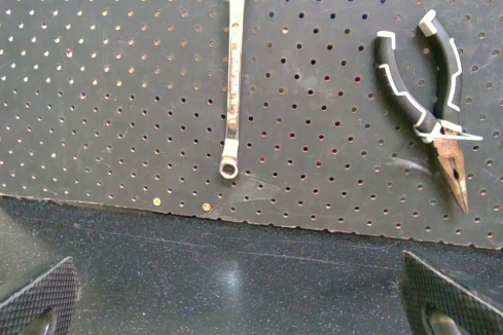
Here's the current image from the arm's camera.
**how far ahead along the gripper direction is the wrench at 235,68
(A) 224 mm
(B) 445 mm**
A

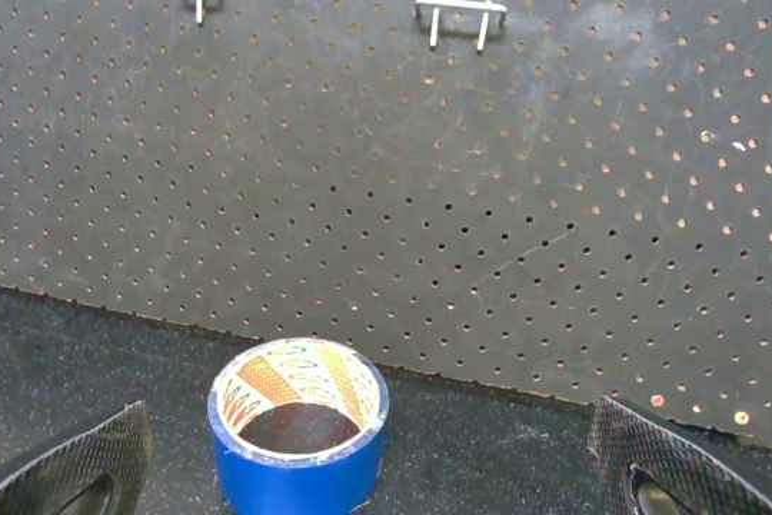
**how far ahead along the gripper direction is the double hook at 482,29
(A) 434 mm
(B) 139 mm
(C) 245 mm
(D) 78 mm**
C

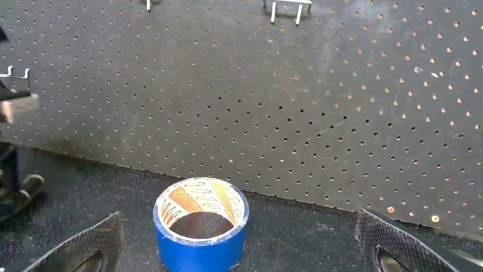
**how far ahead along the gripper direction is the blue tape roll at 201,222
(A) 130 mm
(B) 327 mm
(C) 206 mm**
A

